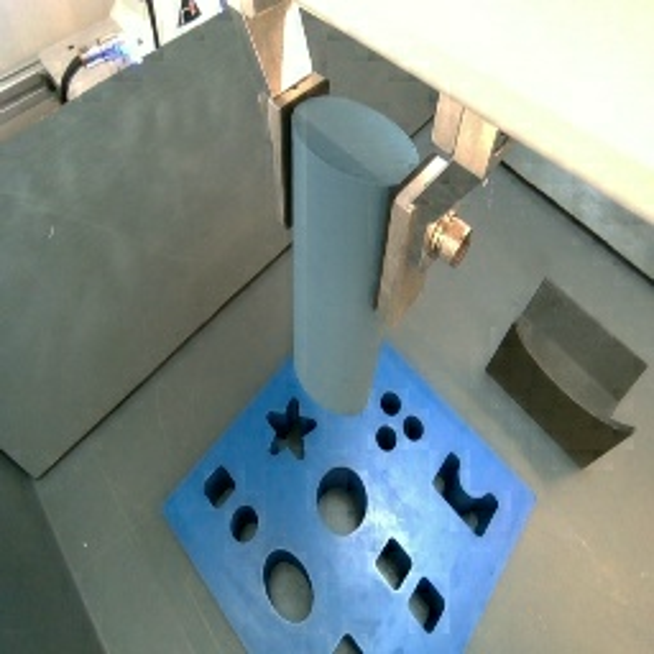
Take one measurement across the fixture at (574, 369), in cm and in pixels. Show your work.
Physical size ~ 11.3 cm
Opposite edges: (530, 414), (610, 335)
Apparent size = sqrt((610 - 530)**2 + (414 - 335)**2) = 112 px
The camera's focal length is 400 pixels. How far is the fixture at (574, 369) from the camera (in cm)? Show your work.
Distance from the camera = focal length * physical size / apparent size = 400 * 11.3 / 112 = 40.4 cm
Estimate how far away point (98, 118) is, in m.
0.376
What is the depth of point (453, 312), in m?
0.475
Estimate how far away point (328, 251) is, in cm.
13.5
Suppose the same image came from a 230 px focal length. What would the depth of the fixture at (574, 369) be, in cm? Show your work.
Distance from the camera = focal length * physical size / apparent size = 230 * 11.3 / 112 = 23.2 cm
